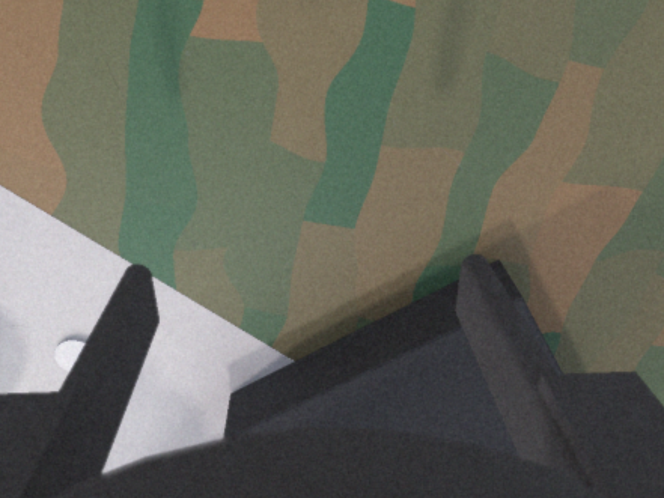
The photo places the surface at (639, 364) at a depth of 24.9 cm.
Checking the surface at (315, 327) against the surface at (568, 166), the farther from the camera turns out to be the surface at (315, 327).
The distance between the lens and the coin at (68, 352) is 22.8 cm.
By my estimate, the surface at (453, 187) is 20.2 cm from the camera.
The surface at (648, 163) lies at roughly 20.0 cm from the camera.
The distance between the lens and the surface at (335, 104) is 18.4 cm.
The 3D distance between the surface at (639, 364) and the coin at (68, 352) comes to 25.0 cm.
Measured from the camera, the surface at (188, 283) is 21.7 cm away.
